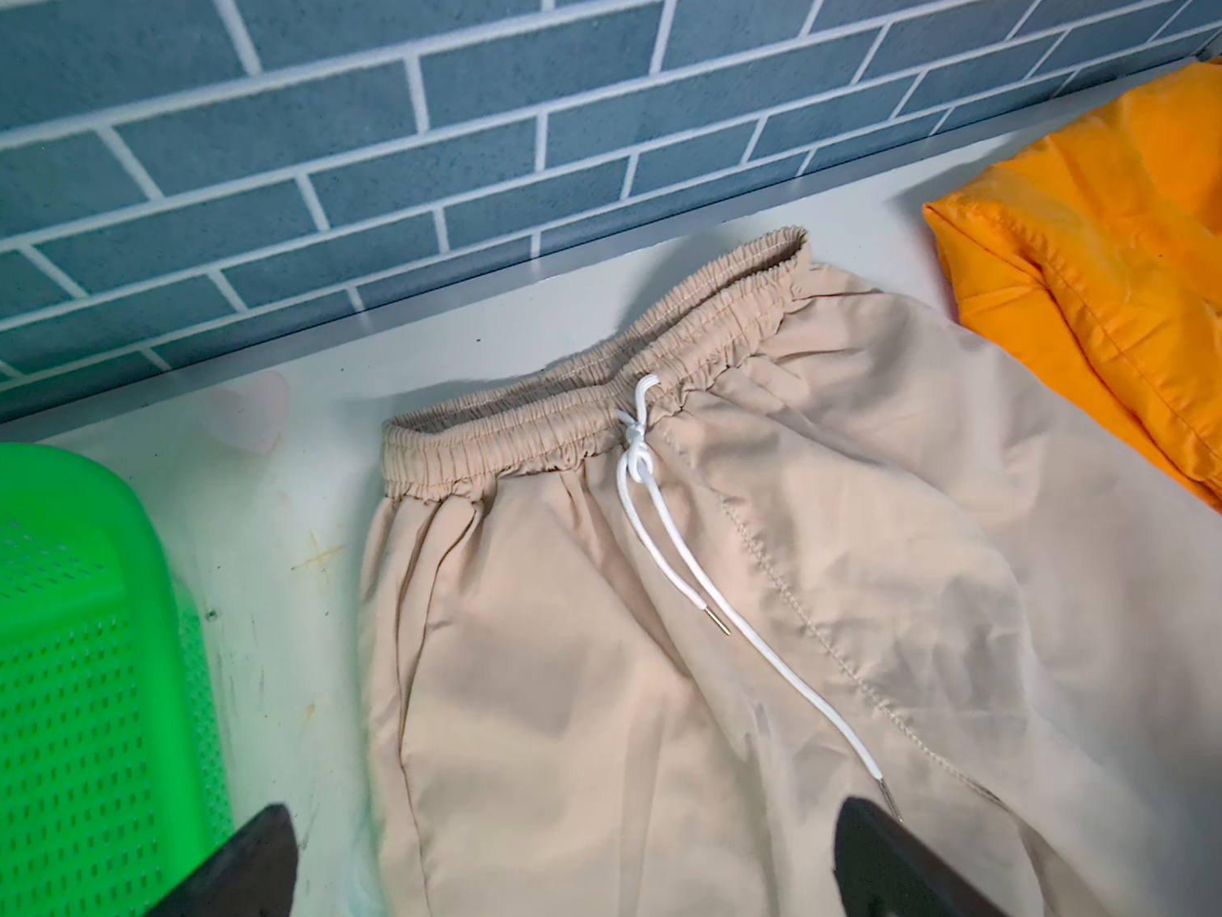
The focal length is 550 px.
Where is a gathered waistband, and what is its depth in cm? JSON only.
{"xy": [527, 427], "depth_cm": 32.2}
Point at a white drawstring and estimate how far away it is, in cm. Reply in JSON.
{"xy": [635, 465], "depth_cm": 32.0}
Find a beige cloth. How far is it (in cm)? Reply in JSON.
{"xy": [1086, 682], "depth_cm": 32.9}
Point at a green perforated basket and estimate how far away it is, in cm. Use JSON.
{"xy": [15, 774], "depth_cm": 27.0}
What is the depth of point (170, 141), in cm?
22.6
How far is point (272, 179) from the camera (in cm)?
25.7
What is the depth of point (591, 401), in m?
0.332
